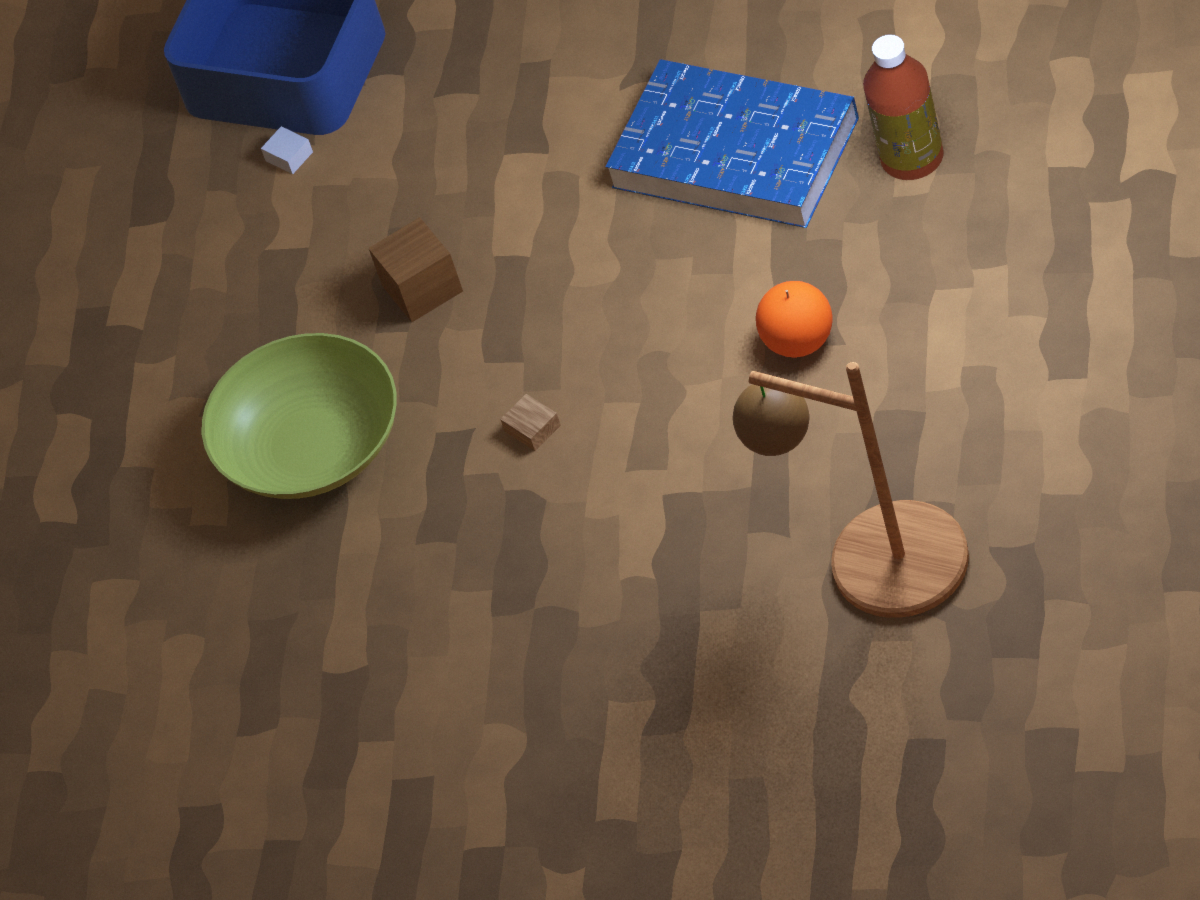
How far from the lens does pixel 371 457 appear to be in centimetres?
456.4

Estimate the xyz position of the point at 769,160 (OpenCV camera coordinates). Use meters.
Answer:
(0.166, -0.283, 4.705)

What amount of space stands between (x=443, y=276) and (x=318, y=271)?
0.495 ft

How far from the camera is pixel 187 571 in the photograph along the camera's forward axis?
458.6 cm

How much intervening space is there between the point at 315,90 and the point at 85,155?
268 millimetres

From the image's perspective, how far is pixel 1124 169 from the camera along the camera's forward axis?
4.656 m

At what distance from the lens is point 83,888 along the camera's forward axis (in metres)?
4.392

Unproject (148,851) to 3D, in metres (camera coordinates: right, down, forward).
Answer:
(-0.413, 0.367, 4.402)

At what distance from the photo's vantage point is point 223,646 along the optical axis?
4.524 m

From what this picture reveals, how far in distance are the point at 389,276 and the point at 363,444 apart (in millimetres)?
175

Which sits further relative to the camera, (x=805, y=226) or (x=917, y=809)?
(x=805, y=226)

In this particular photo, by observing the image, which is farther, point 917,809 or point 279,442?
point 279,442

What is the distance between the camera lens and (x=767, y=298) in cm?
456.7

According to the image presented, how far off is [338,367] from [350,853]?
54.4 cm

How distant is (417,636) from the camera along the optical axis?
14.724 feet

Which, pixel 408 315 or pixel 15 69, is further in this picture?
pixel 15 69

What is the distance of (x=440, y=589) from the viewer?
177.76 inches
